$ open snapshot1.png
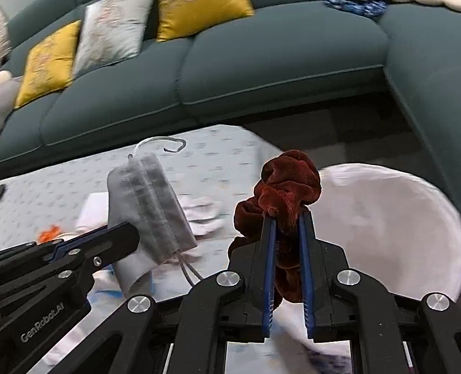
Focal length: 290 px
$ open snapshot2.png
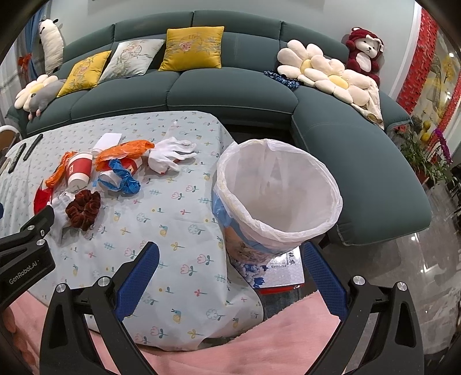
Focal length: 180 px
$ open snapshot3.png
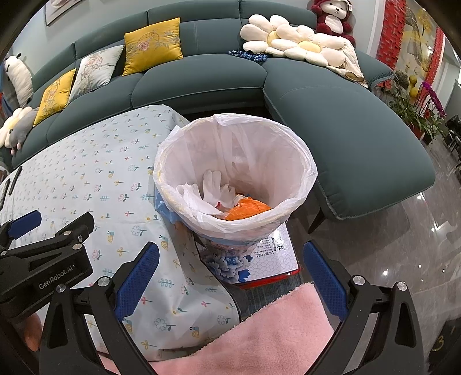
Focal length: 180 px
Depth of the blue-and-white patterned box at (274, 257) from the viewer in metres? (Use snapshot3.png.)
0.441 metres

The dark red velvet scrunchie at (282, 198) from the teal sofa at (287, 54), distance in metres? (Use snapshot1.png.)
0.808 metres

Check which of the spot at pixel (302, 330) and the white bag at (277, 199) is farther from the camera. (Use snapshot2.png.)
The white bag at (277, 199)

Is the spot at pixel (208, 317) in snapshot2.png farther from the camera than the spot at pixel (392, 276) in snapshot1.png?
No

